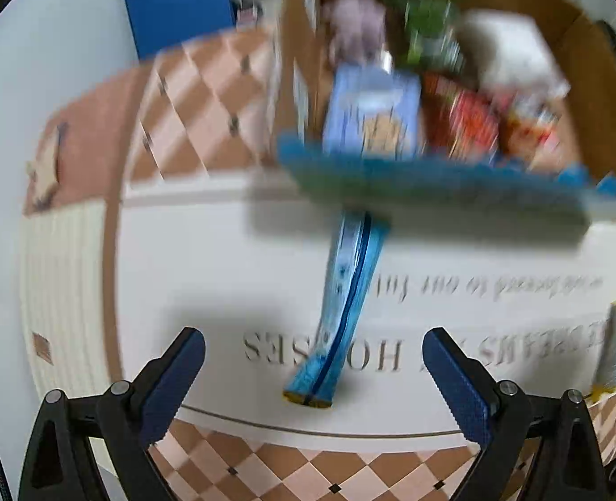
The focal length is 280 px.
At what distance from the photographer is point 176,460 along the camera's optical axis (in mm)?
247

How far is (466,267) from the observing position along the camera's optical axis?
0.689 ft

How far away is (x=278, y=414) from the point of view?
0.754 ft

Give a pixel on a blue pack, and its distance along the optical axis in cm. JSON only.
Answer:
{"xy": [373, 118], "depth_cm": 18.8}

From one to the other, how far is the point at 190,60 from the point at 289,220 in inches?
10.26

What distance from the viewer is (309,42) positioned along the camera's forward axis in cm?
18.5

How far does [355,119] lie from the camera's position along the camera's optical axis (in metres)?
0.19

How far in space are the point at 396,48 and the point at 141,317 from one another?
0.38 metres

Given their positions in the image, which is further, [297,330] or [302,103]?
[297,330]

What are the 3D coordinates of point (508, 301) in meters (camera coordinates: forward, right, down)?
(0.201, 0.184, 0.047)

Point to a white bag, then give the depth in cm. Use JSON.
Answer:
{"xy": [507, 51], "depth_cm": 15.1}

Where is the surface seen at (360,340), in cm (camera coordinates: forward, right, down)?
(22.2, 4.4, 7.7)

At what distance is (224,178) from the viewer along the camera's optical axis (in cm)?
25.0

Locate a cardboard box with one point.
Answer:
(596,80)

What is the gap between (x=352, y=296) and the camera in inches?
8.21

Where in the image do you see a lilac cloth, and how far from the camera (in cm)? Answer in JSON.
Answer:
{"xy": [357, 31], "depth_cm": 18.5}

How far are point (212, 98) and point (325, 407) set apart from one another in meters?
0.33

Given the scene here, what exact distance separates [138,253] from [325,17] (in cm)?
32.2

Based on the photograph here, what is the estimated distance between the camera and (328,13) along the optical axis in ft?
0.67

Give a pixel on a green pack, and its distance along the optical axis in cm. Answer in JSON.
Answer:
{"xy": [429, 29], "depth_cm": 17.0}

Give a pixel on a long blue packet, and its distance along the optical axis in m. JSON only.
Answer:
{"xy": [346, 304], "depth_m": 0.208}
